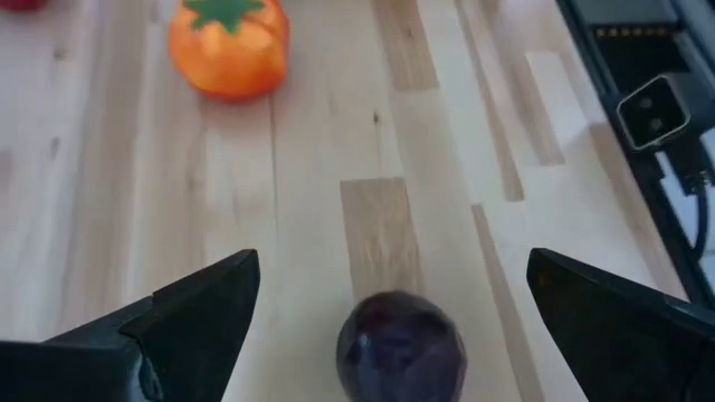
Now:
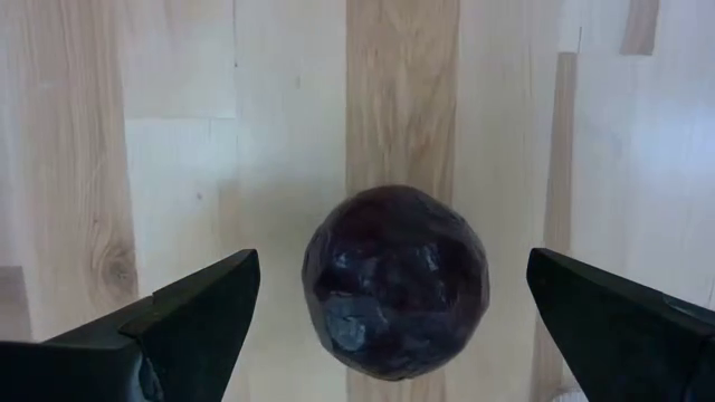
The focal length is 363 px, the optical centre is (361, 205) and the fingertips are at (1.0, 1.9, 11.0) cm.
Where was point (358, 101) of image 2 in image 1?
[355, 244]
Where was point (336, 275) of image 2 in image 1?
[361, 346]
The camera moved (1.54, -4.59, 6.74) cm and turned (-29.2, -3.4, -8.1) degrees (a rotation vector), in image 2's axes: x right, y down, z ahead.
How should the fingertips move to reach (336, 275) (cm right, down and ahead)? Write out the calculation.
In image 1: (361, 346)
Lens distortion: small
With the camera's turn undone = (361, 346) rotated by (29.2, 3.4, 8.1) degrees = (376, 155)
Disparity in y = 155 - 275 = -120 px
Pixels from centre = 155 - 205 = -50 px
Depth = (focal length · move down - pixels from centre · move ahead) / disparity = (363 · (-4.59) - (-50) · 6.74) / (-120) = (-1666.17 - (-337)) / (-120) = -1329.17 / (-120) = 11.1 cm
Right of the camera = (x - centre x) · depth / focal length = (336 - 361) · 11.1 / 363 = -0.8 cm
Down from the camera = (y - centre y) · depth / focal length = (275 - 205) · 11.1 / 363 = 2.1 cm
From the fingertips = (right, down, depth) - fingertips = (-0.8, 2.1, 11.1) - (1.0, 1.9, 11.0) = (-1.8, 0.2, 0.1) cm
If I closed now, would that point be between the fingertips? yes
